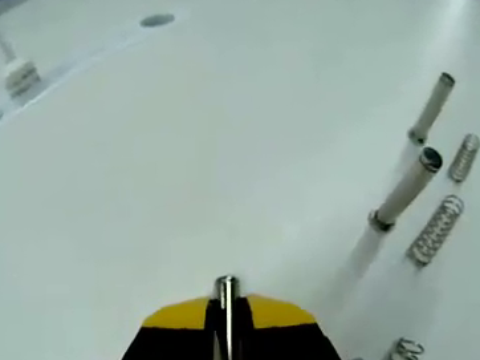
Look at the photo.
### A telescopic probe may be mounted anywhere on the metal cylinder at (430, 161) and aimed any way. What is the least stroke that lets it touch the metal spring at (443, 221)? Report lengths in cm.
approx. 1.7 cm

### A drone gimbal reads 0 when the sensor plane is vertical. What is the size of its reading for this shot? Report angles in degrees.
approx. 56 degrees

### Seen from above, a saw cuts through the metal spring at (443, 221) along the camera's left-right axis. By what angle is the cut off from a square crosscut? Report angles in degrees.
approx. 54 degrees

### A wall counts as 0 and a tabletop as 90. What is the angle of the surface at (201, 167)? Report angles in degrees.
approx. 90 degrees

